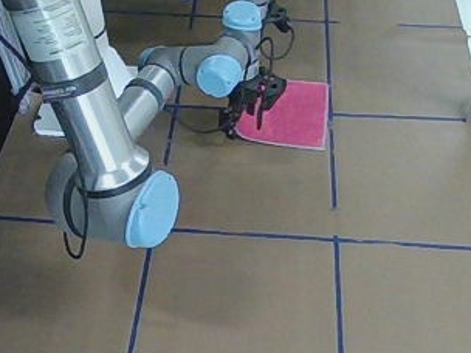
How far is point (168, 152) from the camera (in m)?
1.386
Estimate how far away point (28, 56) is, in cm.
70.7
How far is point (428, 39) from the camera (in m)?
1.637
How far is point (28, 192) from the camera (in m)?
1.309
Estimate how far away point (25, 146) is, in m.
1.394
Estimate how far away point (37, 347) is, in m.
1.089
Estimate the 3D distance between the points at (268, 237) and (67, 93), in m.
0.613
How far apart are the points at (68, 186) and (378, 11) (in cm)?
126.7
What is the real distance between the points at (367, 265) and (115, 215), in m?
0.593
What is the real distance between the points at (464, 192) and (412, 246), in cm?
20.9
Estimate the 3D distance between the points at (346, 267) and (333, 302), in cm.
9.3
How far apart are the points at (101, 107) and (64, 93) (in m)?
0.051
